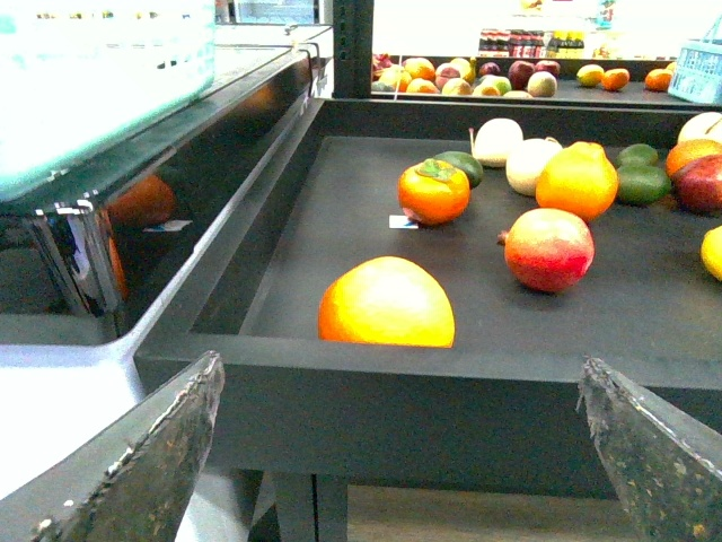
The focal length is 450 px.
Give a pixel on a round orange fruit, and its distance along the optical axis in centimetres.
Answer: (x=386, y=300), 28.9 centimetres
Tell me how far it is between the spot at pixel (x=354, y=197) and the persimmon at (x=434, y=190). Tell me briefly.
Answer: Somewhere around 14.9 centimetres.
